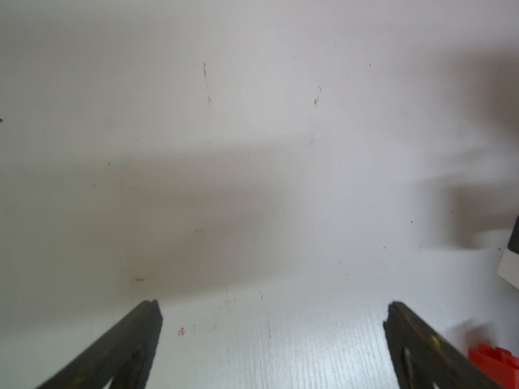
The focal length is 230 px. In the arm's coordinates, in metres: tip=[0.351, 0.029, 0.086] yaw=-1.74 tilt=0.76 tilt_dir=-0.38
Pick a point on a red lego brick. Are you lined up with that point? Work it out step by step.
Red lego brick: pixel (514, 372)
Where the gripper would land if lowered vertically: (252, 287)
Offset right in the picture ≈ 0.175 m
Offset up in the picture ≈ -0.052 m
Picture right, in the arm's axes = (cos(yaw), sin(yaw)) = (cos(-1.74), sin(-1.74)) = (-0.168, -0.986)
Picture up, in the arm's axes = (-sin(yaw), cos(yaw)) = (0.986, -0.168)
Move = offset right * picture right + offset up * picture up = 0.175 * (-0.168, -0.986) + (-0.052) * (0.986, -0.168) = (-0.081, -0.164) m
New position = tip + move = (0.351, 0.029) + (-0.081, -0.164) = (0.270, -0.135) m
Distance to move = sqrt((-0.081)^2 + (-0.164)^2) = 0.183 m
Lined up (within 0.02 m)? 0.183 >= 0.02, so no
